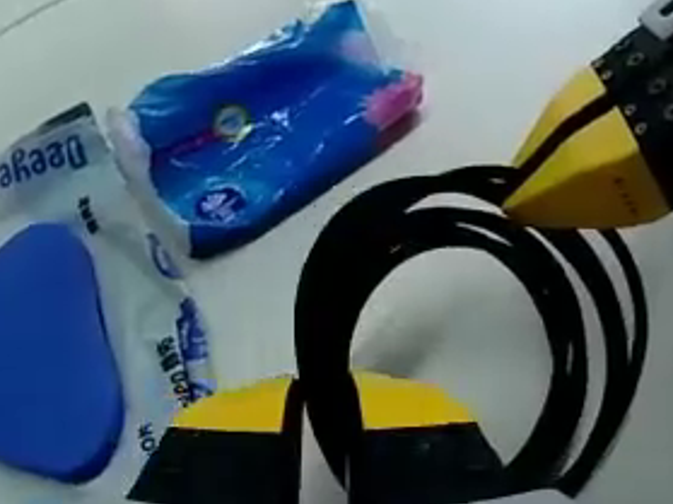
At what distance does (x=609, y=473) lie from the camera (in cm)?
14.2

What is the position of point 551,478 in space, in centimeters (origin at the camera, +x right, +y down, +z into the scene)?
(6.8, 7.4, 14.2)

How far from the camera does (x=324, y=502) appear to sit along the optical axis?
145 mm

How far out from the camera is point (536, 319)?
0.178m

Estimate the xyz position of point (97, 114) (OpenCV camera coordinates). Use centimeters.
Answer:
(-13.4, -7.4, 25.6)

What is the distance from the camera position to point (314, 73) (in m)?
0.236

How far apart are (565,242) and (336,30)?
0.497ft

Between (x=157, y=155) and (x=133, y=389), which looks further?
(x=157, y=155)

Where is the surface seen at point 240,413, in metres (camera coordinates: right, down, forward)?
(-0.018, 0.032, 0.095)

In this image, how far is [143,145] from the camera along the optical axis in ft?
0.620

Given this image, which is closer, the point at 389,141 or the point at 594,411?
the point at 594,411

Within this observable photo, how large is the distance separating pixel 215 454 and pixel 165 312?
0.356 feet

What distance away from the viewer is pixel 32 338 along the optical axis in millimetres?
165

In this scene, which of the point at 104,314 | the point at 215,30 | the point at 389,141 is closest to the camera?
the point at 104,314

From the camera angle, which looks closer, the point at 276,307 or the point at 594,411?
the point at 594,411

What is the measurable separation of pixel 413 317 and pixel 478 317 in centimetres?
2.4

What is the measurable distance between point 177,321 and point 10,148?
12.8 cm

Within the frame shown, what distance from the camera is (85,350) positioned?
0.541ft

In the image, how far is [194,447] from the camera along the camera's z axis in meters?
0.082

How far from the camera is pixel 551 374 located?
0.164m

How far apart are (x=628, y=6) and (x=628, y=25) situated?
34mm

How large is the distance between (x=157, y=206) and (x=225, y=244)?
0.103ft

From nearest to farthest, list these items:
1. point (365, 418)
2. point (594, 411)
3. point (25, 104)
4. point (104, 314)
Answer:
point (365, 418) < point (594, 411) < point (104, 314) < point (25, 104)
